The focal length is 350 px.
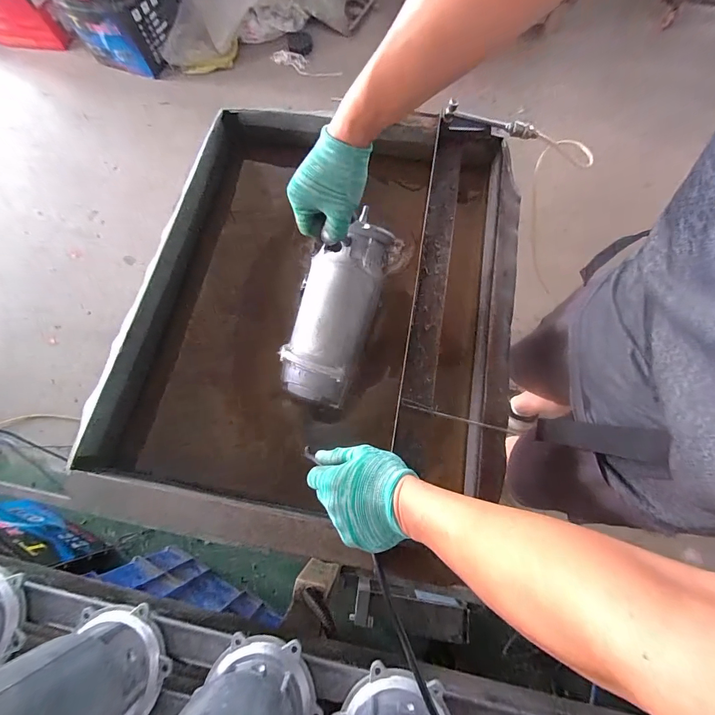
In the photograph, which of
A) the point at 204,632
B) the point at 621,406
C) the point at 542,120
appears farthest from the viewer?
the point at 542,120

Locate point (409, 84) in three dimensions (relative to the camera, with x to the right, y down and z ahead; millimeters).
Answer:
(51, -268, 338)

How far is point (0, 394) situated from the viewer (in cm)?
147.1

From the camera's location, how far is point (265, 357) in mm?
621

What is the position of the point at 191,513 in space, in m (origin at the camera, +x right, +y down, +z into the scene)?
(-0.216, 0.204, 0.450)

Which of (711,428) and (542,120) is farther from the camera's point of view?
(542,120)

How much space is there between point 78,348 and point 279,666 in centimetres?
160.3

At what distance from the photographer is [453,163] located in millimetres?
660

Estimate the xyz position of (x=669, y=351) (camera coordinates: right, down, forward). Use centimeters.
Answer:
(25.5, -0.5, 28.2)

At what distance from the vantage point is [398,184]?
76.4cm

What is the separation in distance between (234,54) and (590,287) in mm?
2400

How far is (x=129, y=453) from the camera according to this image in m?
0.576

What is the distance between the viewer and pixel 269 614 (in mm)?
1035

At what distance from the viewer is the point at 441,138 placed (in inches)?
24.84

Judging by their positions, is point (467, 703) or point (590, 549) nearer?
point (590, 549)

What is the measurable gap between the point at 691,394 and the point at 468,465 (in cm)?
28.6

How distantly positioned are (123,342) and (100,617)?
0.365 metres

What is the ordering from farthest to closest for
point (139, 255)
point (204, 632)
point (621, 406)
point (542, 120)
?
point (542, 120) → point (139, 255) → point (204, 632) → point (621, 406)

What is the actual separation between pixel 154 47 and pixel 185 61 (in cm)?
15.7

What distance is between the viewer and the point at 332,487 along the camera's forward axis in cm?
38.4

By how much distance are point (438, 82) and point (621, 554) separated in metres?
0.417

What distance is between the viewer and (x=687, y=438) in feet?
0.742

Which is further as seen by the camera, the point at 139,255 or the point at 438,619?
the point at 139,255
